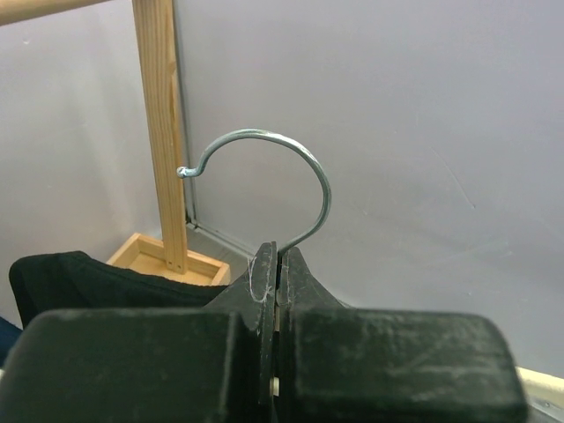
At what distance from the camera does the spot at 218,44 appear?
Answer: 61.0 cm
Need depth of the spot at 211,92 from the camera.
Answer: 68.0 cm
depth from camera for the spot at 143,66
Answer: 45.8 cm
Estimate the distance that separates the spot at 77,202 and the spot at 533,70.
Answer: 72.3 cm
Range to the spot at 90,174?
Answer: 62.6 cm
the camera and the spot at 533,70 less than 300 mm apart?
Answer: No
